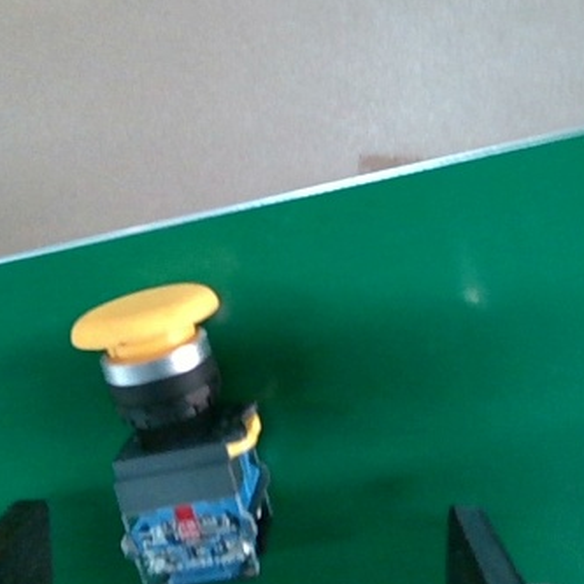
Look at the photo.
The gripper lines up with the green tray located at (581, 335) by moving to the right.
In the image, the sideways direction away from the yellow-capped button for the gripper is right.
